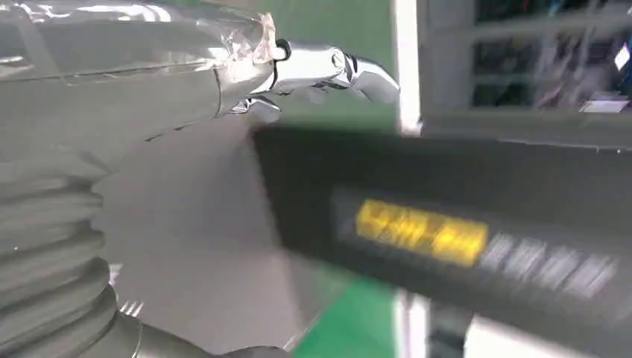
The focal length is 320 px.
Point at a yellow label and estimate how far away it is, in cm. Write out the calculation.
Location: (437, 235)
Edges: (356, 219), (485, 246)
Apparent span = sqrt((485 - 356)**2 + (246 - 219)**2) = 132 px
Real span ~ 9.9 cm
Distance = focal length * real span / apparent span = 320 * 9.9 / 132 = 24.0 cm
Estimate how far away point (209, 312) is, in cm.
30.5
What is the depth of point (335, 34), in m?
0.442
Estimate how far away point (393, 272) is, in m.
0.276
